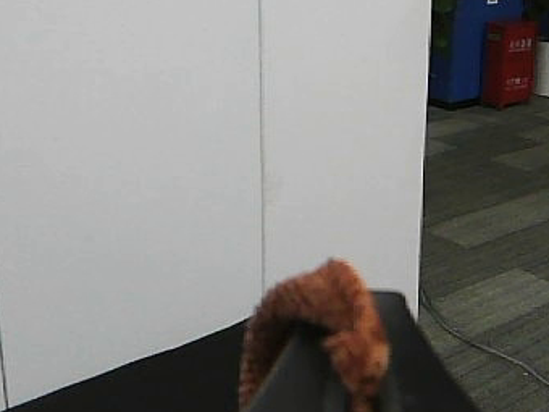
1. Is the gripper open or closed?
It looks closed
2. Give the depth of the point at (533,68) relative to the camera. Give it in metres. Answer in a sentence.
The camera's distance to the point at (533,68) comes out to 5.03 m.
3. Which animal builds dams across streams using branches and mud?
Beavers build dams across streams using branches and mud.
4. How far back from the lens is the point at (454,175)? Give it in metres. Answer in a sentence.
Along the camera's viewing axis, the point at (454,175) is 3.84 m out.
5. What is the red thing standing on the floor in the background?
It is a red box with white writing on its front.
6. Not the pixel distance, the real one: how far is the towel located at (323,312) from the point at (238,296)? Give it in metres. Answer in a sentence.
The 3D distance between the towel located at (323,312) and the point at (238,296) comes to 1.16 m.
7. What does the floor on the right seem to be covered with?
The floor seems to be covered with carpet tiles.
8. What's the distance to the towel located at (323,312) from the camera position? Give it in metres. Answer in a sentence.
The camera's distance to the towel located at (323,312) comes out to 0.11 m.
